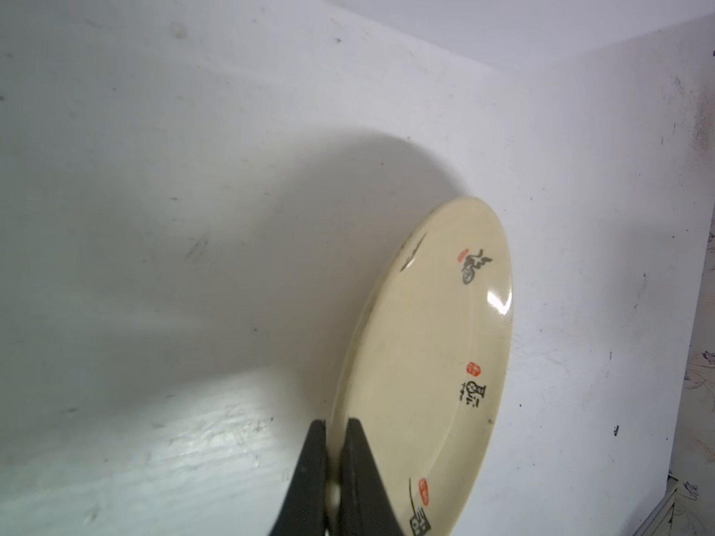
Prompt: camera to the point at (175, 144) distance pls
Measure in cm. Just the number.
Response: 8.6

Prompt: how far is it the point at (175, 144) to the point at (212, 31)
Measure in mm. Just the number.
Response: 34

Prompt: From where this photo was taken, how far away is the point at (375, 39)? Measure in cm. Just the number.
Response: 11.9

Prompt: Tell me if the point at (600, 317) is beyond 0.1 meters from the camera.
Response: yes

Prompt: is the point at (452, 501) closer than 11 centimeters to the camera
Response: no

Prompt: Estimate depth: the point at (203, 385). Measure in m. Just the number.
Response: 0.100

